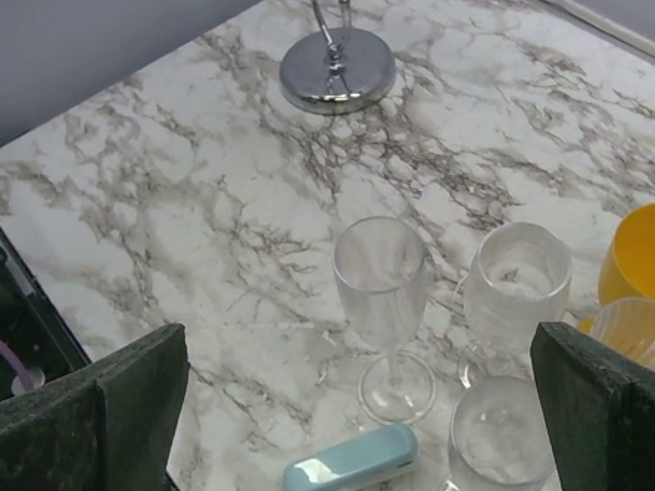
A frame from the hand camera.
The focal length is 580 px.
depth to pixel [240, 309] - 56.7 centimetres
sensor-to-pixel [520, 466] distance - 27.0 centimetres
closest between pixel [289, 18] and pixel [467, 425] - pixel [467, 425]
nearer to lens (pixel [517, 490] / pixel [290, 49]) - pixel [517, 490]
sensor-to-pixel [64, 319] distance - 59.4 centimetres
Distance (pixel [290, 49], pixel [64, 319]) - 42.0 centimetres
